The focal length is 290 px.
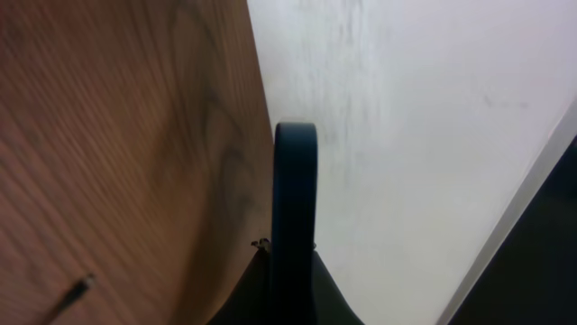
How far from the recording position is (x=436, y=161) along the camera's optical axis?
0.375m

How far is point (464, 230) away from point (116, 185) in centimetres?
46.1

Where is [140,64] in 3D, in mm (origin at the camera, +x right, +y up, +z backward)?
(-146, 95, -282)

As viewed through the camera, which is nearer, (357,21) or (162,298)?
(357,21)

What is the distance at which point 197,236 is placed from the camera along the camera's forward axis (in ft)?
1.426

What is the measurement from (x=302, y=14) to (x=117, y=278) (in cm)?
37.5

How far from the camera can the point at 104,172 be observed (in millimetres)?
286

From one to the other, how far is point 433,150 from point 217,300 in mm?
442

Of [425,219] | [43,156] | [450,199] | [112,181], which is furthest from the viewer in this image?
[425,219]

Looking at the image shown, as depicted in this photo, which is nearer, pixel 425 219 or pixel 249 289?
pixel 249 289

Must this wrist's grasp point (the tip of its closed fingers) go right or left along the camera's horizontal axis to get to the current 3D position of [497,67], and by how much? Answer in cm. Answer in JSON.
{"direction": "right", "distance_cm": 19.7}

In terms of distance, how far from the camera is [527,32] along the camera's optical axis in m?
0.248

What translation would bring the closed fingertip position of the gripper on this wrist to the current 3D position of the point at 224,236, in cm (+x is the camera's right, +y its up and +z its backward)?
(-10.9, -9.1, -39.7)

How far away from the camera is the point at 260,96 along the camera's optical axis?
453 mm

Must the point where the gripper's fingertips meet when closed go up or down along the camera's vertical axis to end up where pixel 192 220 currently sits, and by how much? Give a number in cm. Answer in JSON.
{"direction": "down", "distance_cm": 4.8}

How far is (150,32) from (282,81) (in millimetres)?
191

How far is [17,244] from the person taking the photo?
24.4 cm

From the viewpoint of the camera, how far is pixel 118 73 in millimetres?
268

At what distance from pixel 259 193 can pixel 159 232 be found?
0.678 feet

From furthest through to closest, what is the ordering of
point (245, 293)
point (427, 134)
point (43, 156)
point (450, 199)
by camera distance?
1. point (450, 199)
2. point (427, 134)
3. point (43, 156)
4. point (245, 293)

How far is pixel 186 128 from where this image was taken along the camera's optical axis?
353mm

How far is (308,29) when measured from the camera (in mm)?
350

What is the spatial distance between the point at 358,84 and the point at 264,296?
330 mm

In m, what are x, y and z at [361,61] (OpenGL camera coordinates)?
(0.083, 0.117, -0.340)

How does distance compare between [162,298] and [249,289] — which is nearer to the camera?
[249,289]

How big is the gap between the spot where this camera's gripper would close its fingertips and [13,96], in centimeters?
24.8

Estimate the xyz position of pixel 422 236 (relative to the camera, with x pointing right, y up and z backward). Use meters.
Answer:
(0.217, -0.120, -0.480)
